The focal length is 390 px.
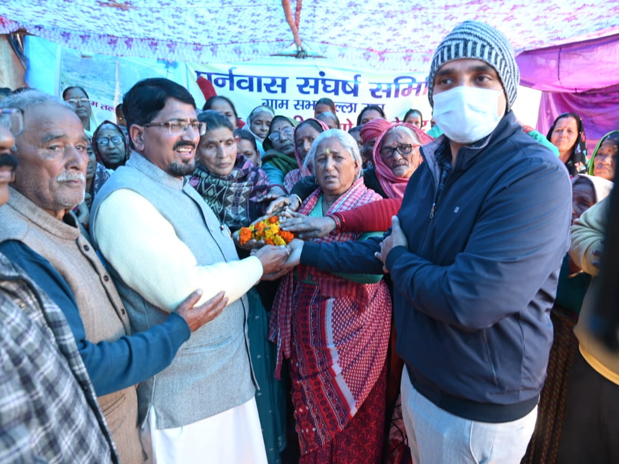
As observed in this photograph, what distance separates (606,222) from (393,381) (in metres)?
2.50

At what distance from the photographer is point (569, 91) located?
7.05 metres

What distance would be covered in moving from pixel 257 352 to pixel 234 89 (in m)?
6.34

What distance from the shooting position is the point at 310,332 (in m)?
2.63

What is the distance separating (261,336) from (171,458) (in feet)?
3.26

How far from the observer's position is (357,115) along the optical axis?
8106mm

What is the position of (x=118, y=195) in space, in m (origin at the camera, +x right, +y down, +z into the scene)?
(-0.82, -0.16, 1.68)

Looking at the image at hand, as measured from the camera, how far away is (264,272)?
2.11 meters

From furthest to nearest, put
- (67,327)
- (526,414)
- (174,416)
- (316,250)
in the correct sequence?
(316,250)
(174,416)
(526,414)
(67,327)

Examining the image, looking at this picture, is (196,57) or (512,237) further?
(196,57)

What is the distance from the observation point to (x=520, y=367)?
141 centimetres

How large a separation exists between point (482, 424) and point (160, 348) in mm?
1257

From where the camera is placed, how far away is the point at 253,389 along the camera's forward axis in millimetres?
2149

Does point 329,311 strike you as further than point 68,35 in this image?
No

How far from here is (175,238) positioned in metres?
1.70

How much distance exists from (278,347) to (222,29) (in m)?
5.34

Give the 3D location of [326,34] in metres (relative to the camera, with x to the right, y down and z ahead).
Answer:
(0.29, -3.27, 6.40)

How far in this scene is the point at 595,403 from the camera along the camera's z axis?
188cm

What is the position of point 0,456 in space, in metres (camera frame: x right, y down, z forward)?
(-0.59, 0.43, 0.75)

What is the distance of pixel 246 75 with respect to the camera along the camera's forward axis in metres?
7.64

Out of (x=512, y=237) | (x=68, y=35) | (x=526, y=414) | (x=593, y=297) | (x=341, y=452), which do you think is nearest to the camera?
(x=593, y=297)

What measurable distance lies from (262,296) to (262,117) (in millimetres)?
3731

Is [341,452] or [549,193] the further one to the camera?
[341,452]
